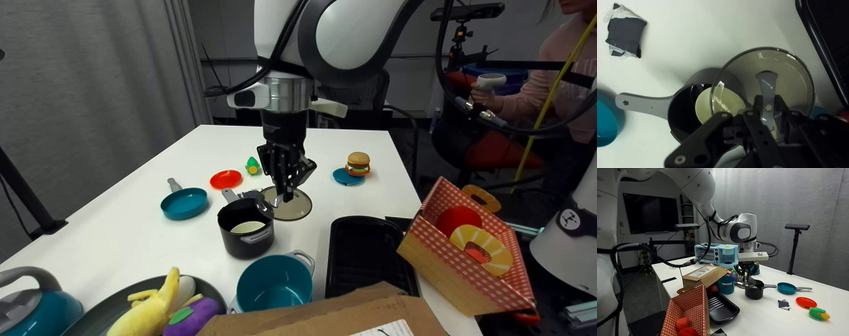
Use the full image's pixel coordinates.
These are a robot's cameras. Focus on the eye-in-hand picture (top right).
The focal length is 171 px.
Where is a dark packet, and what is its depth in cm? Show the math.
Pixel: (626, 32)
Opposite edges: (607, 28), (642, 34)
Size in pixels = √((642 - 607)² + (34 - 28)²) = 36 px
True size ≈ 5.4 cm
Depth = focal length · true size / size in pixels = 171 · 5.4 / 36 = 25.7 cm
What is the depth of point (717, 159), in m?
0.102
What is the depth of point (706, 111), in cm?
27.6
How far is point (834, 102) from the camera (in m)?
0.308
